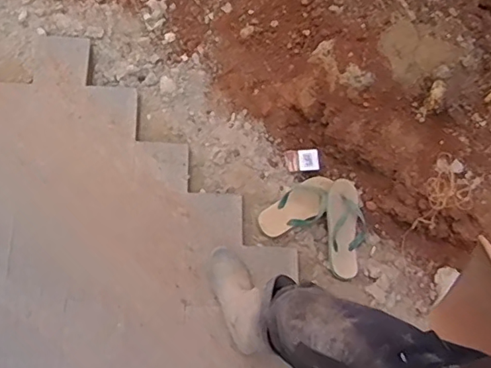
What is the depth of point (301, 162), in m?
1.536
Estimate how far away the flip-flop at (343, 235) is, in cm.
148.8
